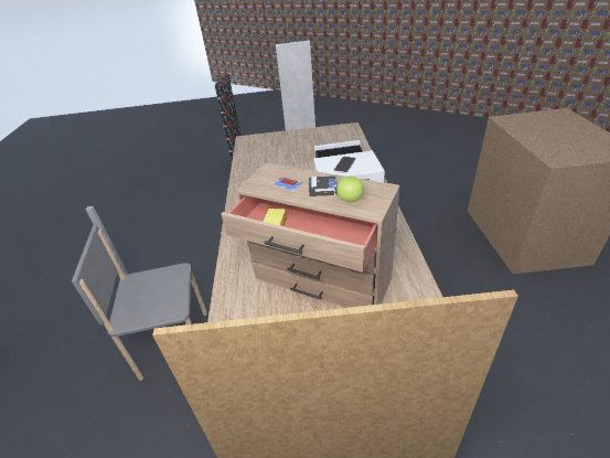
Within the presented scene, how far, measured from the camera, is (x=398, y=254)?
160.5 centimetres

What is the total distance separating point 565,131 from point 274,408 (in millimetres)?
2414

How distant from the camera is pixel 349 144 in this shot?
2.15 metres

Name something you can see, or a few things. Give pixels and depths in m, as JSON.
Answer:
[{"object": "box", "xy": [322, 185], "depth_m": 1.219}]

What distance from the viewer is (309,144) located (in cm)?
248.0

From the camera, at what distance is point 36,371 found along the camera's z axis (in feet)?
7.51

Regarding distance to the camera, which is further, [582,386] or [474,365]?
[582,386]

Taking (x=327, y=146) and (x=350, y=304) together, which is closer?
(x=350, y=304)

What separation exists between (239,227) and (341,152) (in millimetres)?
1128

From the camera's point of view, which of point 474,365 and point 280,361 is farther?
point 474,365

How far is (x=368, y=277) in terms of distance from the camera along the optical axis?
124.4 cm

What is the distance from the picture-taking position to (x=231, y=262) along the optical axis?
1.65 m

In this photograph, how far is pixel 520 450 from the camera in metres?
1.79

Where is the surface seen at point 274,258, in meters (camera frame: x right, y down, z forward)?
(-0.115, 0.110, 1.406)

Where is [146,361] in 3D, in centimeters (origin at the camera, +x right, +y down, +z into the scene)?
(-96.8, 80.7, 229.1)

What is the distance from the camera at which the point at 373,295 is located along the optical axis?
4.280 ft

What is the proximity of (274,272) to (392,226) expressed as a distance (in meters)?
0.48

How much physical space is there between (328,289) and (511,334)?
1479 millimetres
